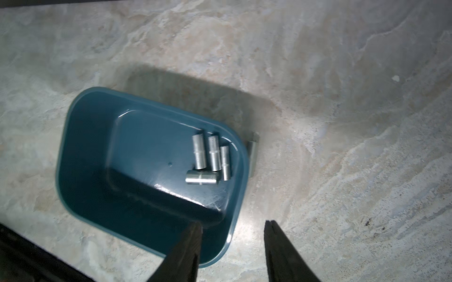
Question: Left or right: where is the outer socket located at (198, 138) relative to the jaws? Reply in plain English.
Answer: I'm going with left.

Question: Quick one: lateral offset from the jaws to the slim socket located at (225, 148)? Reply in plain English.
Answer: 0.6 centimetres to the left, more or less.

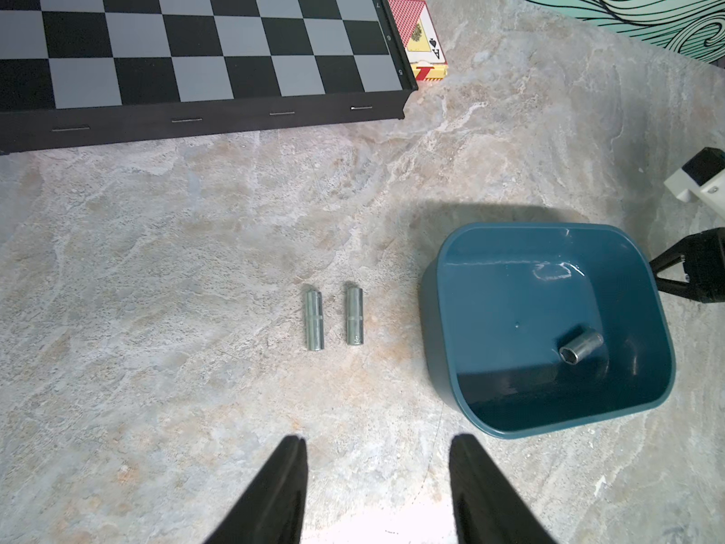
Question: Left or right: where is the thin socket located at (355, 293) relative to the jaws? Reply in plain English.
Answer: I'm going with left.

